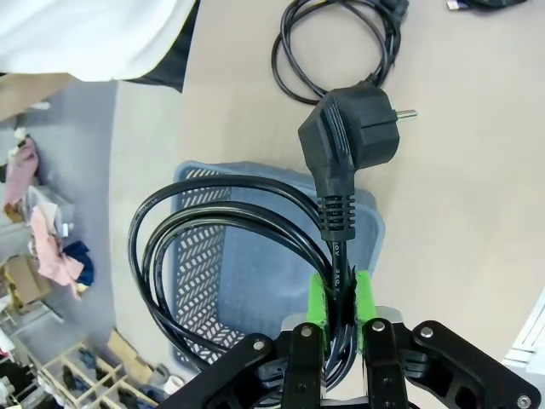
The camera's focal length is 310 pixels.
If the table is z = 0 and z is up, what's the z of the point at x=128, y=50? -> 6.3 centimetres
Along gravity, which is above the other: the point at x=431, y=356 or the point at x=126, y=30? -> the point at x=431, y=356
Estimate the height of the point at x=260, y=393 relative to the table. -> 31.7 centimetres
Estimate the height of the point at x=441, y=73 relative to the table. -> 0.0 centimetres
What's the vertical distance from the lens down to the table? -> 39.1 centimetres
